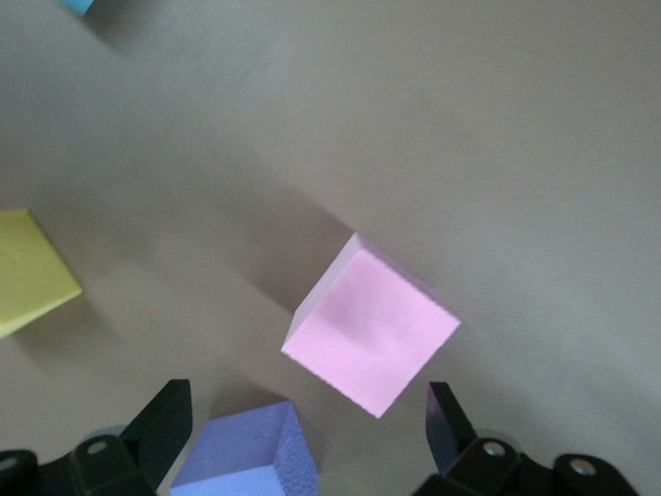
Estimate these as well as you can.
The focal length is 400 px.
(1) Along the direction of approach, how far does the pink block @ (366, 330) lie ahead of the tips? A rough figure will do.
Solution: The pink block @ (366, 330) is 3 cm ahead.
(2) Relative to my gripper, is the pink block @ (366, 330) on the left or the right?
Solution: Looks like right.
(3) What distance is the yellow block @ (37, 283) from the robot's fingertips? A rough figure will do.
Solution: Roughly 18 cm.
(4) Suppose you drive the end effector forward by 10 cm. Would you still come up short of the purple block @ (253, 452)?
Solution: no
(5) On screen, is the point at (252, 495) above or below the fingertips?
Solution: The point at (252, 495) appears below the fingertips in the picture.
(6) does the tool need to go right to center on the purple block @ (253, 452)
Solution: no
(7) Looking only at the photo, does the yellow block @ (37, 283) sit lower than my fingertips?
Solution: No.
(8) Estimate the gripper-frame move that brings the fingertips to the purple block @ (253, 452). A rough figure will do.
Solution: It's 3 cm to the left, 5 cm down and 5 cm forward in the gripper's frame.
